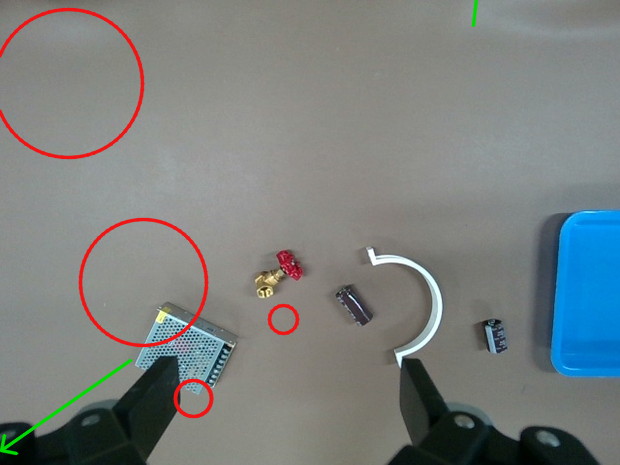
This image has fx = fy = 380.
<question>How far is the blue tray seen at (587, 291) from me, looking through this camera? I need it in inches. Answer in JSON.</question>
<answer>{"value_in": 23.8}</answer>
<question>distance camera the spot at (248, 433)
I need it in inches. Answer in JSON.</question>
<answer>{"value_in": 24.8}</answer>
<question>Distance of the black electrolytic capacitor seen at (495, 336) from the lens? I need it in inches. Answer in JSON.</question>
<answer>{"value_in": 23.2}</answer>
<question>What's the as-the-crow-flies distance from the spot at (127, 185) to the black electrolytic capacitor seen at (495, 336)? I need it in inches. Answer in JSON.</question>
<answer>{"value_in": 24.5}</answer>
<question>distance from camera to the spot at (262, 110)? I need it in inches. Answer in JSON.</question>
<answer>{"value_in": 22.4}</answer>
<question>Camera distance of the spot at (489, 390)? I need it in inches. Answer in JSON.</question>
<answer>{"value_in": 24.6}</answer>
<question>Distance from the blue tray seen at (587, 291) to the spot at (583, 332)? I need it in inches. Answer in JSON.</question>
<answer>{"value_in": 2.8}</answer>
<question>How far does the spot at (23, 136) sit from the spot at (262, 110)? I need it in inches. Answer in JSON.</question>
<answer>{"value_in": 14.5}</answer>
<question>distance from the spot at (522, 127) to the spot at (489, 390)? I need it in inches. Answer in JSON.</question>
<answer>{"value_in": 17.0}</answer>
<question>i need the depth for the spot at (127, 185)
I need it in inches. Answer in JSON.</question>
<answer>{"value_in": 22.8}</answer>
